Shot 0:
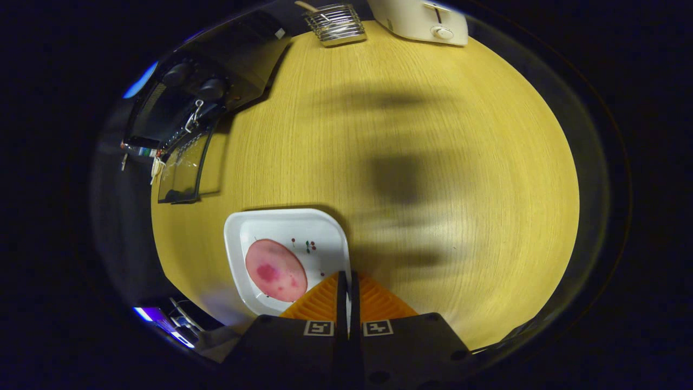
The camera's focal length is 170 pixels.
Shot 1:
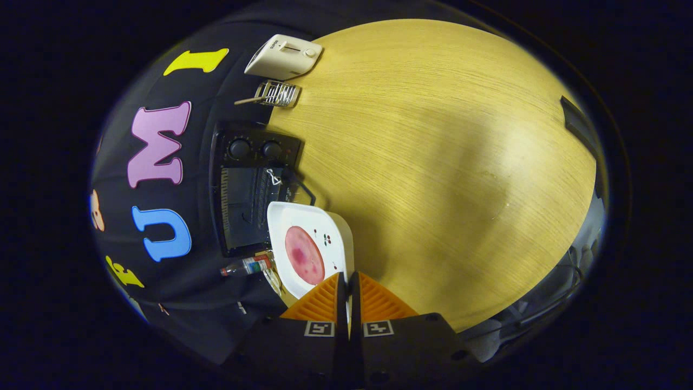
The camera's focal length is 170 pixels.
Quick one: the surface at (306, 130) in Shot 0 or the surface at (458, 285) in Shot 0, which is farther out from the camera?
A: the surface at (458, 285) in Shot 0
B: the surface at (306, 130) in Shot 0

B

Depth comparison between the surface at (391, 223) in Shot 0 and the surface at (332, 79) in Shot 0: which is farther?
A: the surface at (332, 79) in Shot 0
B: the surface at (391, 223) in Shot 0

A

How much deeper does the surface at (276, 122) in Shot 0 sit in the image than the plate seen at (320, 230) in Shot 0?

1.2 inches

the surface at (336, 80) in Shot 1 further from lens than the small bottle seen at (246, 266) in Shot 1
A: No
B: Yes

A

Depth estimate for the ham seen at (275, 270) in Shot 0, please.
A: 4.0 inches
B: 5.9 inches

B

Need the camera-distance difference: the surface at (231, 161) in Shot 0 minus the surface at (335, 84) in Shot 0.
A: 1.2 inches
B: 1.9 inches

A

